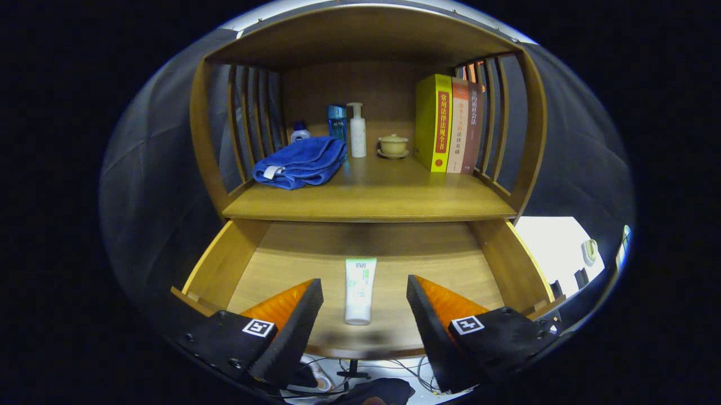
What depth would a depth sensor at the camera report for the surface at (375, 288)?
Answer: 30cm.
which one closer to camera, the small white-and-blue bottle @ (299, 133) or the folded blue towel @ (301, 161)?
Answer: The folded blue towel.
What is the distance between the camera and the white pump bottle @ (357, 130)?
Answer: 52cm.
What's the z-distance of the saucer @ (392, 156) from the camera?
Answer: 52cm.
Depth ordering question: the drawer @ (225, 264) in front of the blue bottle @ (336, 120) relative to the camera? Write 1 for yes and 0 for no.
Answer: 1
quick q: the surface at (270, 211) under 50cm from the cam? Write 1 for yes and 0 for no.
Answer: 1
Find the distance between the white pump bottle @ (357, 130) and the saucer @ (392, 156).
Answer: 14cm.
